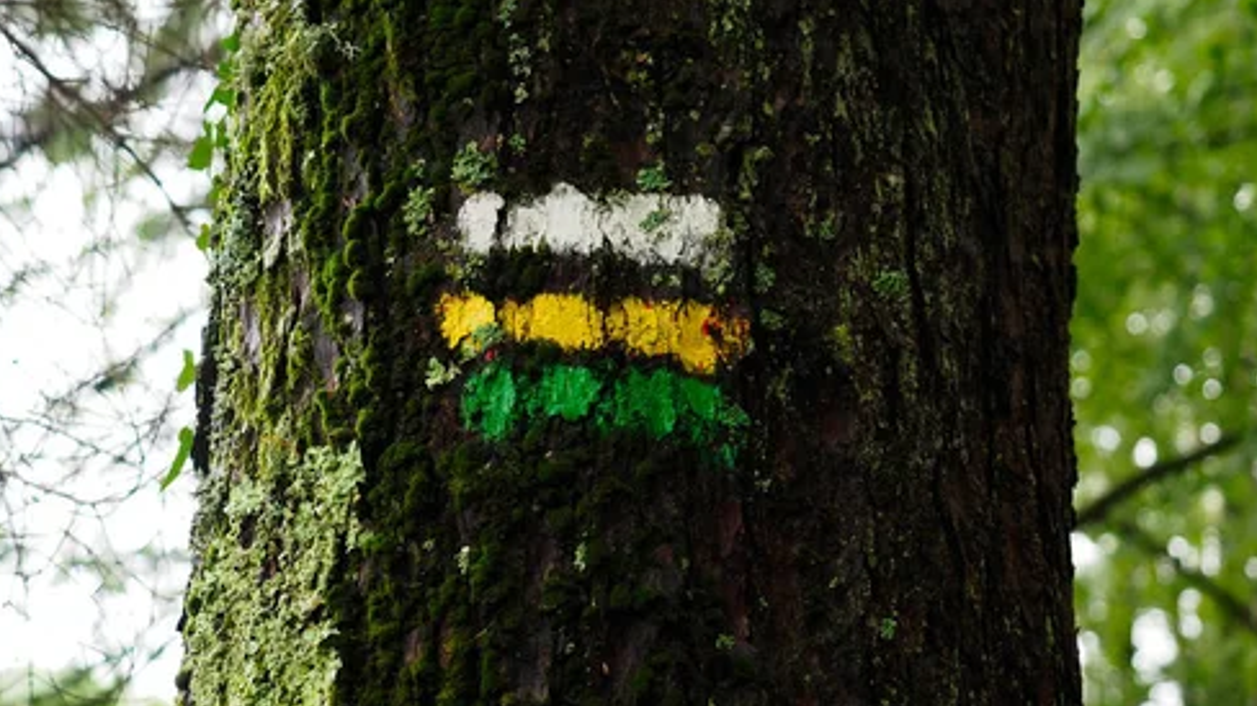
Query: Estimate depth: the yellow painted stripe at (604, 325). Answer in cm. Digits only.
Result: 99.4
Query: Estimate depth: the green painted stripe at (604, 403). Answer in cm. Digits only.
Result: 98.4
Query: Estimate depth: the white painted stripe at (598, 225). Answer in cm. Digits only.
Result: 100.0
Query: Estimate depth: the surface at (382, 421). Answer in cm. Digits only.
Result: 100.8
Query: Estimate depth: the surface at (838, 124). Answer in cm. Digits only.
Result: 102.9
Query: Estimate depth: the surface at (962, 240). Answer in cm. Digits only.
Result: 105.7
